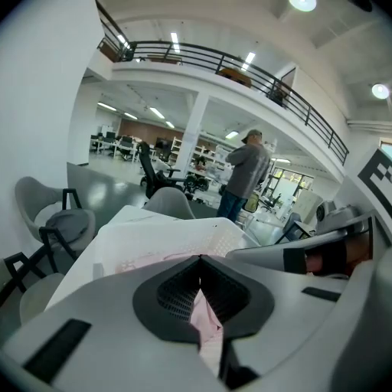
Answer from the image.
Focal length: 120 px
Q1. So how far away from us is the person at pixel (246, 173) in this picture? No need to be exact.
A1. roughly 1.2 m

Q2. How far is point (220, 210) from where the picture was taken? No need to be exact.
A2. roughly 1.6 m

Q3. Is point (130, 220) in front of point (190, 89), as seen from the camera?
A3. yep

